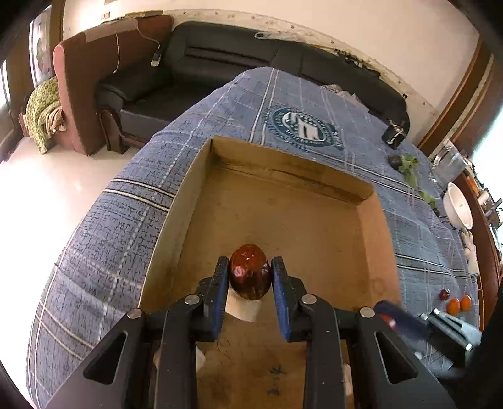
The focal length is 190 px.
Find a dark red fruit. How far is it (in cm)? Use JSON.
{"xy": [250, 270], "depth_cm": 10.5}
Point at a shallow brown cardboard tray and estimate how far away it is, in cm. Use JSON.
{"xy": [306, 212], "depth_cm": 19.9}
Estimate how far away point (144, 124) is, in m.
0.848
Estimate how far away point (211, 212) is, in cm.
17.3
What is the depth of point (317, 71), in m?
0.915
